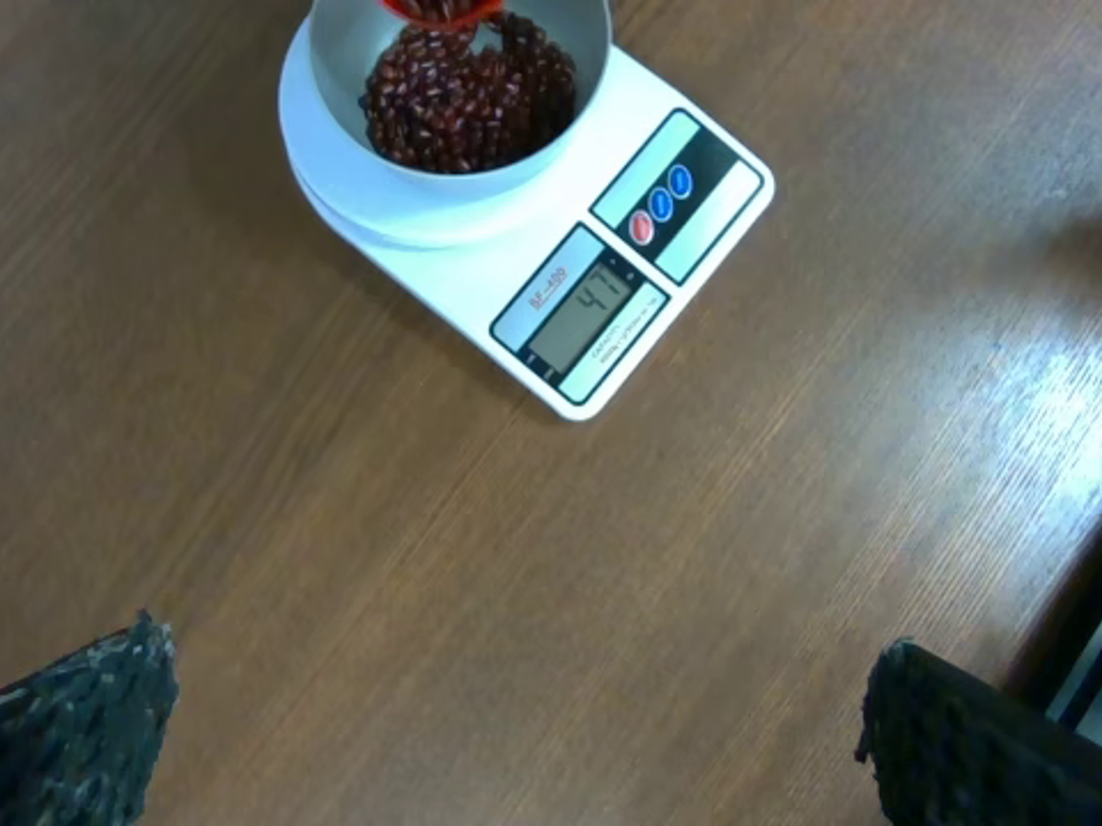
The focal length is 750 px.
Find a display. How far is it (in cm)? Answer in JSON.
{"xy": [600, 297], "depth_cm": 34.3}
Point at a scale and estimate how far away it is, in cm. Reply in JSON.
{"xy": [563, 265], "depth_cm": 34.2}
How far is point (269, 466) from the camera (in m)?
0.354
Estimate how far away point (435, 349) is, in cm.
36.0
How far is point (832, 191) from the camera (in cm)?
36.5
